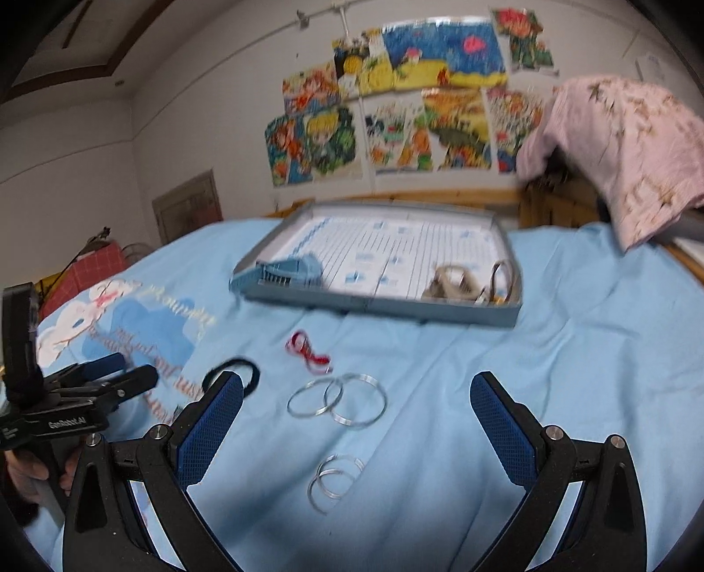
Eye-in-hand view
**Question:** Is pixel [313, 92] in front of pixel [282, 183], as seen from the camera? True or false?
**Answer:** True.

**Question:** Is pixel [357, 114] in front of pixel [214, 414], as seen from the camera? True or false?
**Answer:** False.

**Question:** Is pixel [415, 74] in front of pixel [296, 469], as seen from the camera? True or false?
**Answer:** False.

**Question:** Estimate depth: pixel [443, 460]. No need to be exact. Tell me briefly.
**Answer:** The image puts pixel [443, 460] at a depth of 13 cm.

